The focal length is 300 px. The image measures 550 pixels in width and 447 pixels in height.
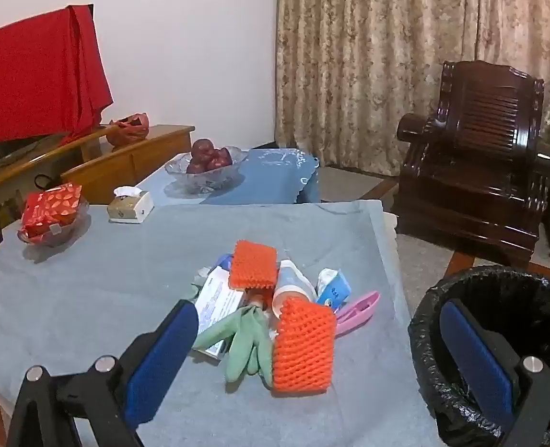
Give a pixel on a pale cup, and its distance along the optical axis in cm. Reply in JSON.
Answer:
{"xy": [292, 284], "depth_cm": 37.6}

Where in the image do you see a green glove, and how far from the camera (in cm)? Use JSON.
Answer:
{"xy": [241, 339], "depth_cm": 34.5}

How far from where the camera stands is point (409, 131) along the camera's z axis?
126.2 cm

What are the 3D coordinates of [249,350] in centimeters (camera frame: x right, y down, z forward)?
(-3.5, 15.5, 34.0)

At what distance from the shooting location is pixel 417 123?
1239 millimetres

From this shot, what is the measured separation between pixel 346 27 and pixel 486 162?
60.00 inches

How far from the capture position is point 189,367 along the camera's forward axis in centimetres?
35.2

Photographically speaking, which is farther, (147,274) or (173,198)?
(173,198)

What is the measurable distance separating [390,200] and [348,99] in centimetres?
96.0

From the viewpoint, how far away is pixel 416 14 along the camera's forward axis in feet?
5.09

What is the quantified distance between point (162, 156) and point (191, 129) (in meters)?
0.24

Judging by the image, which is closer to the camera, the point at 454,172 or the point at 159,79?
the point at 454,172

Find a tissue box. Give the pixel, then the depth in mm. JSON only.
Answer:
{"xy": [130, 206], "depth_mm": 725}

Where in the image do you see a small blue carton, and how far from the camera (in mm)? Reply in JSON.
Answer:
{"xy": [335, 289], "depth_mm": 409}

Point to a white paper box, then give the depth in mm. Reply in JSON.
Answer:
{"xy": [217, 299], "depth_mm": 385}

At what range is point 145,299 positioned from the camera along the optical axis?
48.0cm

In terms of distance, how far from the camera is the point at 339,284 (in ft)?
1.35

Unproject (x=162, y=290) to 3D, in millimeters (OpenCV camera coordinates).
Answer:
(-207, 120, 498)

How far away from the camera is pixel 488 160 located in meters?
1.44

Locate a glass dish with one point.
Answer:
(52, 215)

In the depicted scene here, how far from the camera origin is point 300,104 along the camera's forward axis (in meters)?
2.54

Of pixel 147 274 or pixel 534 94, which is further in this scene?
pixel 534 94

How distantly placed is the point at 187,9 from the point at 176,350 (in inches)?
92.31
